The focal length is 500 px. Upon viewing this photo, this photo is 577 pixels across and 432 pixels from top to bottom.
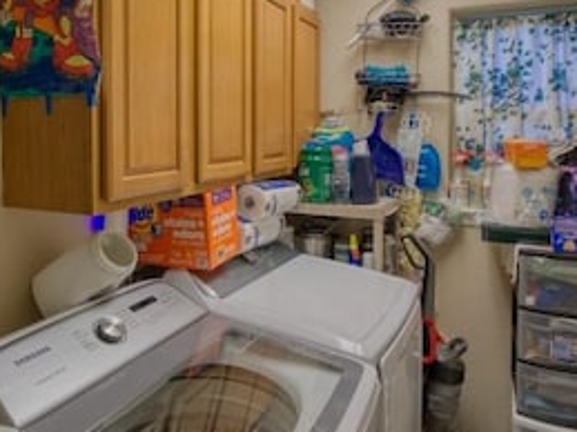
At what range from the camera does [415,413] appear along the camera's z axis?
1.98 meters

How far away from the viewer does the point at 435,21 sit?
93.0 inches

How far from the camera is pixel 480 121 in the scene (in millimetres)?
2415

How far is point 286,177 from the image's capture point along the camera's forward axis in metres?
2.38

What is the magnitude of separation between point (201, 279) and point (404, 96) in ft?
4.64

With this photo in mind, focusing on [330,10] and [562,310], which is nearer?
[562,310]

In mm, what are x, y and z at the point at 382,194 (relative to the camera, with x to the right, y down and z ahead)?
(439, -130, 2447)

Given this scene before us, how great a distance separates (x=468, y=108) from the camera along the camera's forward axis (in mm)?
2422

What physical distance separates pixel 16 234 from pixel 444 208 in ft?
6.11

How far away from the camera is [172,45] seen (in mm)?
1366

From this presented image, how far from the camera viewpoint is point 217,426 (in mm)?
1253

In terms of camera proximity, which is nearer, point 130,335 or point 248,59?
point 130,335

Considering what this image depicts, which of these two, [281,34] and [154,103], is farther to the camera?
[281,34]

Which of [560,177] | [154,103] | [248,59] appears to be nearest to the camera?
[154,103]

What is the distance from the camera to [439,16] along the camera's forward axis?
2.34 m

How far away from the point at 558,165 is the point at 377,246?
83cm

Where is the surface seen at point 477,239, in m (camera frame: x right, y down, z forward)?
(0.88, 0.08, 2.47)

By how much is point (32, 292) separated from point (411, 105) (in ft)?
6.12

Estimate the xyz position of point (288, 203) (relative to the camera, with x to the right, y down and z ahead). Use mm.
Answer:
(-10, -74, 2094)

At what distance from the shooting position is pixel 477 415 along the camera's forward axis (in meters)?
2.62

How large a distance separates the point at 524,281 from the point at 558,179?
460mm

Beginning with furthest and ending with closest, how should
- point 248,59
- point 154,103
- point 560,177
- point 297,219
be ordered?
point 297,219 → point 560,177 → point 248,59 → point 154,103

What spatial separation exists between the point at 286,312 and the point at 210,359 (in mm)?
297
